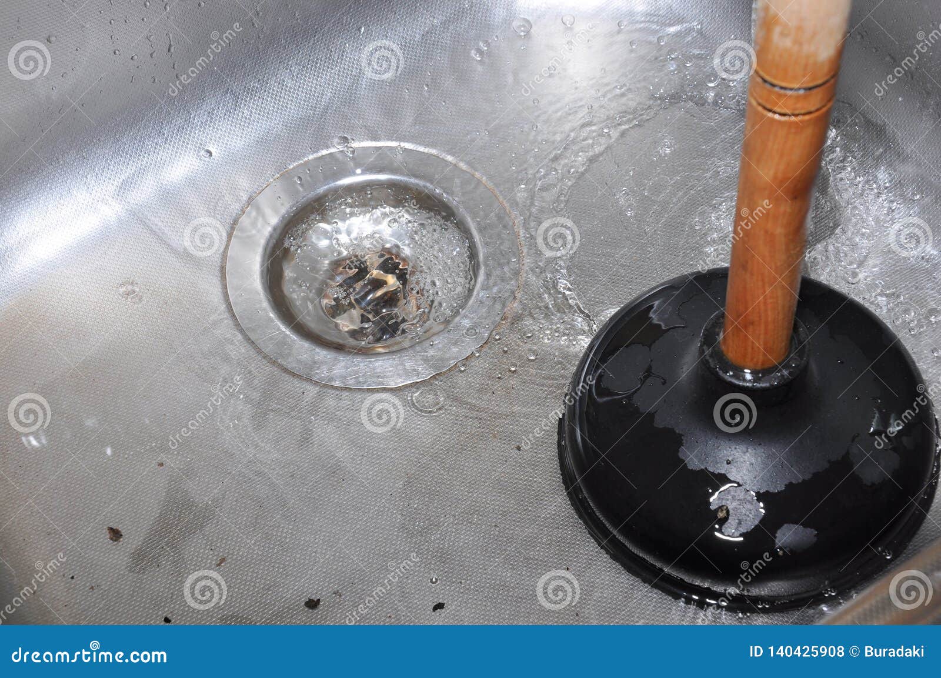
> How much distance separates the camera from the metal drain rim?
21in.
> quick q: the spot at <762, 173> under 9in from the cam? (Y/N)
N
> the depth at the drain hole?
Depth: 21in.
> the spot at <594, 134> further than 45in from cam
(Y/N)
N
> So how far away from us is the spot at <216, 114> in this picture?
Approximately 21in.
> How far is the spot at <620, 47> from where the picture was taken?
21in or so.
